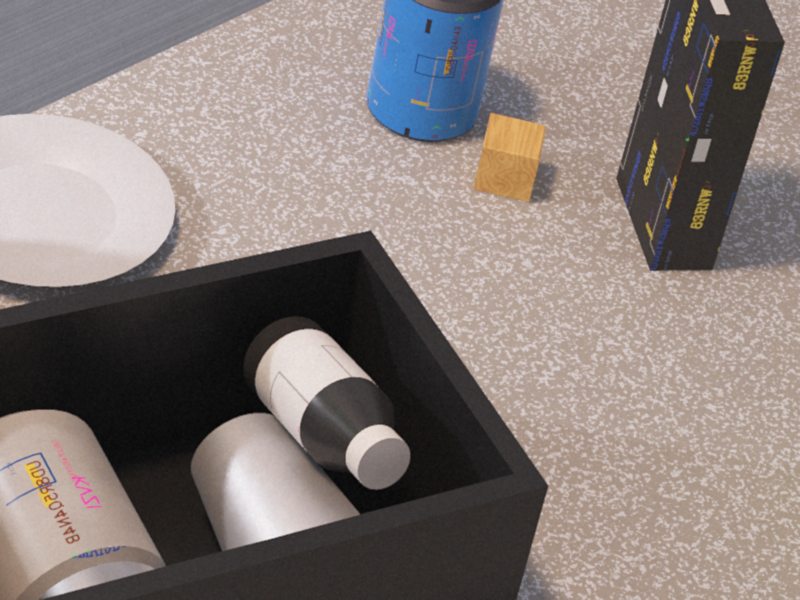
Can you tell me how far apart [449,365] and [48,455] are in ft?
0.693

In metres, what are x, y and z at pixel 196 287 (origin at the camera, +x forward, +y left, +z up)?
(1.357, 0.106, 0.007)

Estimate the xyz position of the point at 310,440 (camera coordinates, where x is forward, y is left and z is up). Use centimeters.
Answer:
(132.4, 4.6, -7.2)

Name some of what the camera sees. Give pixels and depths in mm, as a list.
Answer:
- bottle (326, 401): 1320 mm
- box (696, 126): 1534 mm

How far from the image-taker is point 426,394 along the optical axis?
1361mm

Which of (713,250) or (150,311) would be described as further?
(713,250)

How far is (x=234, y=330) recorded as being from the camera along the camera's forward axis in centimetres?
139.4

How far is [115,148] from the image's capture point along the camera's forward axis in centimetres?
159.6

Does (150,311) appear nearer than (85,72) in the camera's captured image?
Yes

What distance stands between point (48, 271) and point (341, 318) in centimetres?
19.0

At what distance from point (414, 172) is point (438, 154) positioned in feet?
0.086

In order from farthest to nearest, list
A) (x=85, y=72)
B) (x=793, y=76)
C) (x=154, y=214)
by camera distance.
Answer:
1. (x=85, y=72)
2. (x=793, y=76)
3. (x=154, y=214)

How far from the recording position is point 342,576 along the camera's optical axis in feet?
4.129

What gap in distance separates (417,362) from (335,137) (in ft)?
1.082

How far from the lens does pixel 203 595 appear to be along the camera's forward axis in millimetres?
1217

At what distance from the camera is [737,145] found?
1550 millimetres

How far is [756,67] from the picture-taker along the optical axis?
4.955 ft

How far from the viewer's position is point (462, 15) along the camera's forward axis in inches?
62.99
